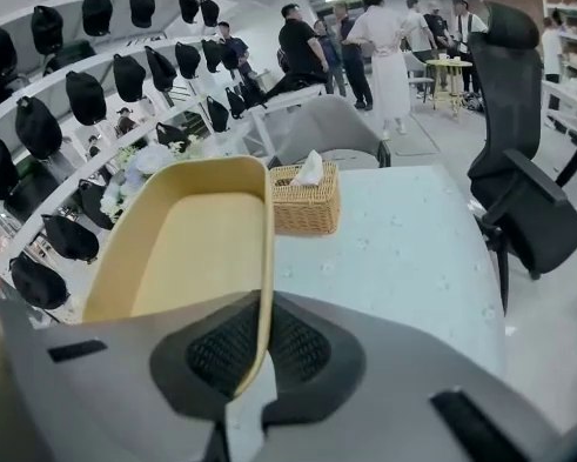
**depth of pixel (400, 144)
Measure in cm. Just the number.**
164.0

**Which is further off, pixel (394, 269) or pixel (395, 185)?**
pixel (395, 185)

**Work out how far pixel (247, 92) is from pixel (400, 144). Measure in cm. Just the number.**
166.4

